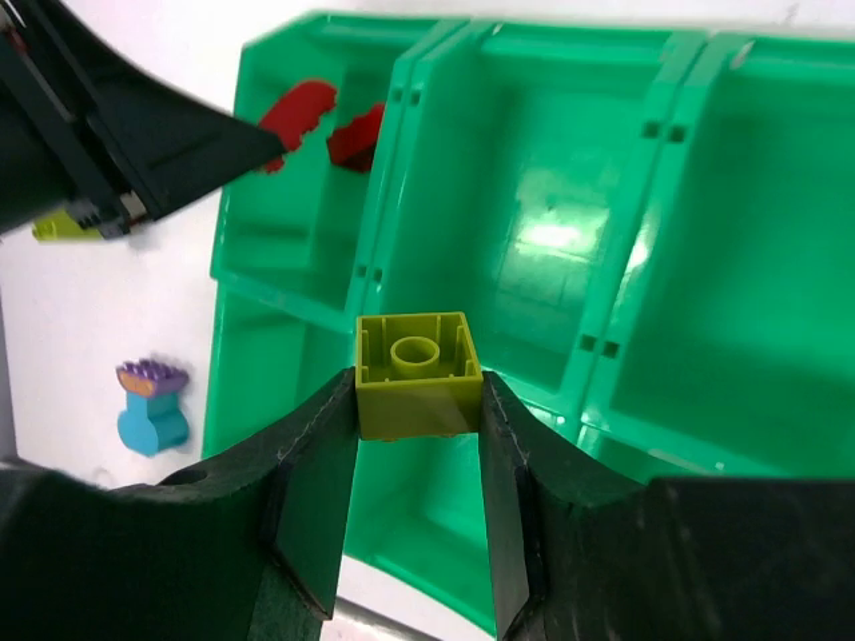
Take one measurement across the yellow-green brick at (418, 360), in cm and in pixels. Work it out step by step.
Actual size ≈ 3.6 cm
Endpoints: (416, 314), (422, 435)
Size in the image = √((422 − 416)² + (435 − 314)²) = 121 px
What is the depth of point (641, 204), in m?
0.208
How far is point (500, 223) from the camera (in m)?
0.318
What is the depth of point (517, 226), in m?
0.313
